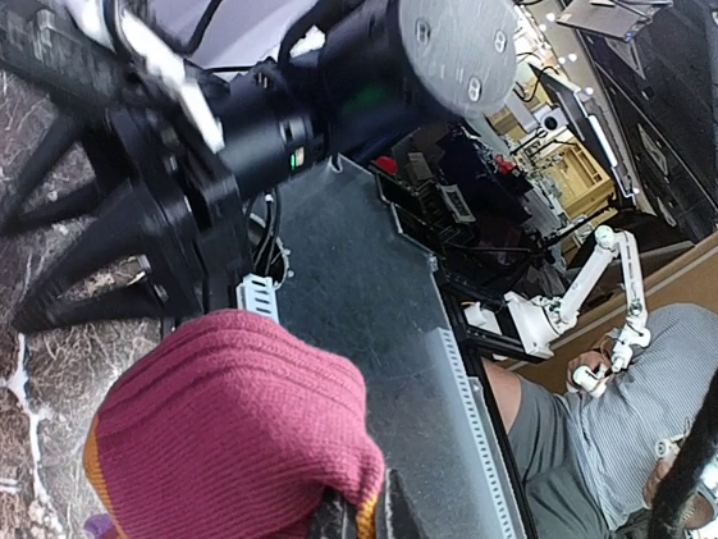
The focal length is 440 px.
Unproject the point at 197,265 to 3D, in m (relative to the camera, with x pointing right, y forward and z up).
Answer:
(-0.060, 0.156, 0.001)

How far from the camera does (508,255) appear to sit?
11.170ft

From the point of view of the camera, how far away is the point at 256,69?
0.174 meters

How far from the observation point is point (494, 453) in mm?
618

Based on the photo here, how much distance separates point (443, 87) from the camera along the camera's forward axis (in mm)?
132

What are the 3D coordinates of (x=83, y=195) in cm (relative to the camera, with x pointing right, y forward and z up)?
(-13.4, 18.3, 3.5)

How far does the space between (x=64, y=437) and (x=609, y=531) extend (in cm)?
105.2

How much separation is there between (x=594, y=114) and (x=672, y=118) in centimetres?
412.2

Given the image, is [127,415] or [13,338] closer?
[127,415]

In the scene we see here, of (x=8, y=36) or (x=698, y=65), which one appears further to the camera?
(x=698, y=65)

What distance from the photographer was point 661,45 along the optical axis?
296.8 cm

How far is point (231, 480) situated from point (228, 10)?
59.1 cm

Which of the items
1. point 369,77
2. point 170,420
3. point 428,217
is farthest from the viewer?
point 428,217

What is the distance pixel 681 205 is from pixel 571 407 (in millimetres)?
4222

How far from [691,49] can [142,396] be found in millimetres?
4221

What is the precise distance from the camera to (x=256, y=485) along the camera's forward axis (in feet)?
0.324

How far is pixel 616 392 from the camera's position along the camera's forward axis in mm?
892

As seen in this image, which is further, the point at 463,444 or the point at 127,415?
the point at 463,444

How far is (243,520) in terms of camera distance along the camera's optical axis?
0.097 m

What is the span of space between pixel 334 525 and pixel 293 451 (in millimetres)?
33

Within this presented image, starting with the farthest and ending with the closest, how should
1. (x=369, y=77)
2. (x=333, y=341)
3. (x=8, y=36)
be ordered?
1. (x=333, y=341)
2. (x=369, y=77)
3. (x=8, y=36)

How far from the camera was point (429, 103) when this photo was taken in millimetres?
139

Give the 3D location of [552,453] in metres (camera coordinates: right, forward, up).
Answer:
(0.428, 0.856, -0.411)
